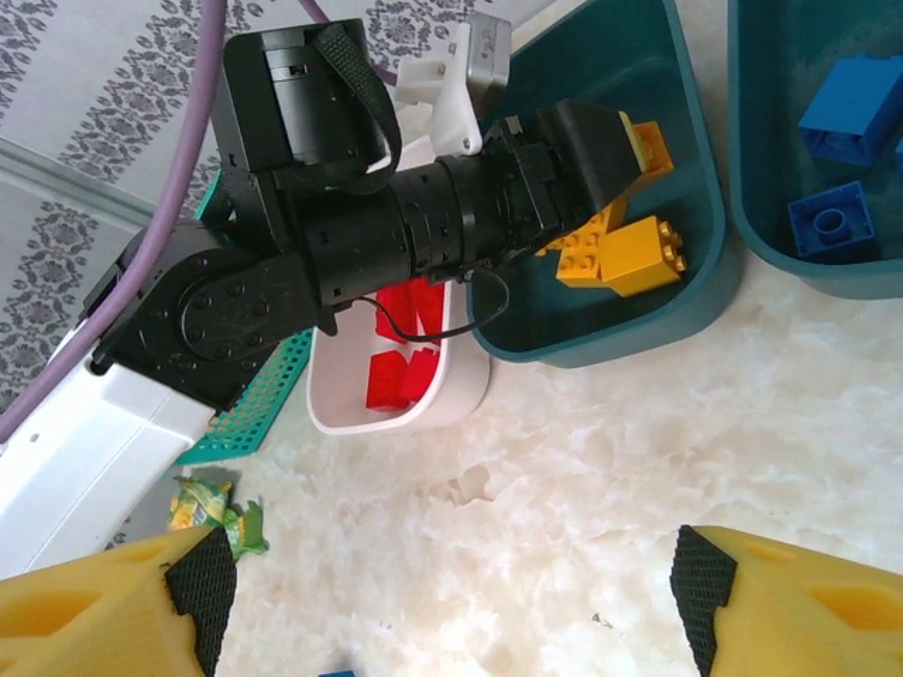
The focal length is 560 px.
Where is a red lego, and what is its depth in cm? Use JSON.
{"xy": [387, 366], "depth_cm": 47.3}
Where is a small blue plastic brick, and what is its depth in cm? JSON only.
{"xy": [833, 222], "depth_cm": 27.6}
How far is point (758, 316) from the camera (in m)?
0.305
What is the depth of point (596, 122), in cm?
27.5
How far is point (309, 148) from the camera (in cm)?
21.6
